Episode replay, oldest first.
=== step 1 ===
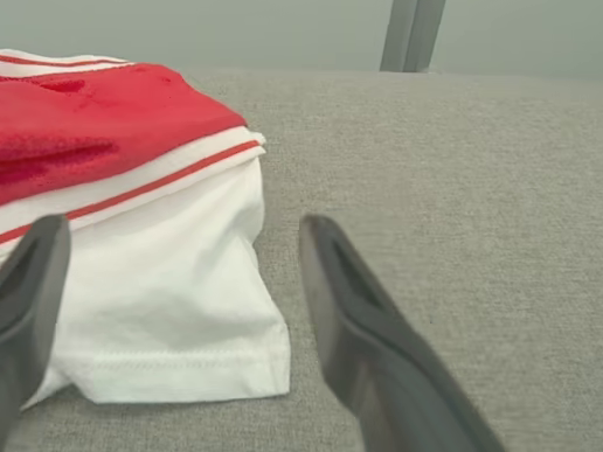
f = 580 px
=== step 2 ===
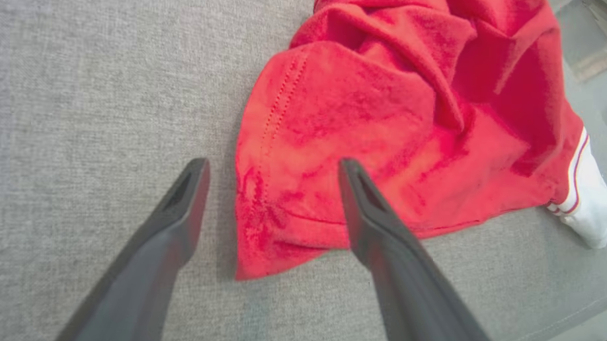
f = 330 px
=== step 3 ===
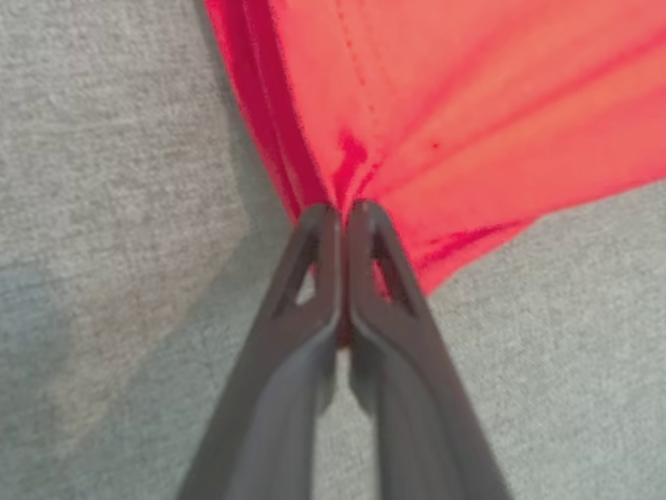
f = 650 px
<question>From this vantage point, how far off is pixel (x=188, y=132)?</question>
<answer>118 mm</answer>
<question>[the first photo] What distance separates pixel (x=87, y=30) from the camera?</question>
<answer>727 mm</answer>
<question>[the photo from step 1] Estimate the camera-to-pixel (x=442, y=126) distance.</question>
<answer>401 mm</answer>
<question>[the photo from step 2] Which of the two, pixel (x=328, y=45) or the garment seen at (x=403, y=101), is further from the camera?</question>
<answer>The garment seen at (x=403, y=101)</answer>
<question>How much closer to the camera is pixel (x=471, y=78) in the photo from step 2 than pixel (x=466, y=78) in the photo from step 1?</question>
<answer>251 mm</answer>
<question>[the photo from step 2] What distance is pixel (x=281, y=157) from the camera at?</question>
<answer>141 mm</answer>
